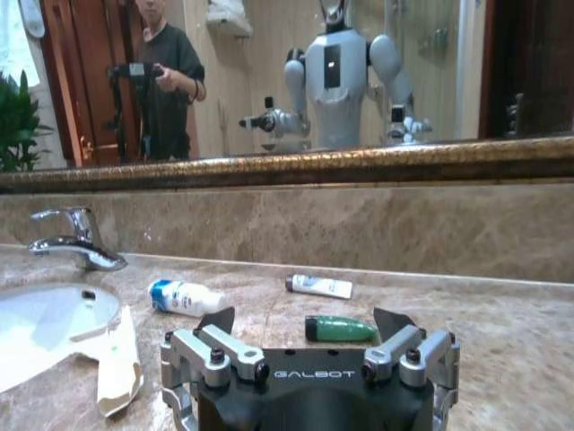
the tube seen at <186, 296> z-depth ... 48.5 cm
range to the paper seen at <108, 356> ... 39.1 cm
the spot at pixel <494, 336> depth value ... 37.1 cm
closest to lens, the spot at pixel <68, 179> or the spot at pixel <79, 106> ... the spot at pixel <68, 179>
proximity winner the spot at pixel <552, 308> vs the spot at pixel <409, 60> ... the spot at pixel <552, 308>
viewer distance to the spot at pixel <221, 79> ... 236.3 cm
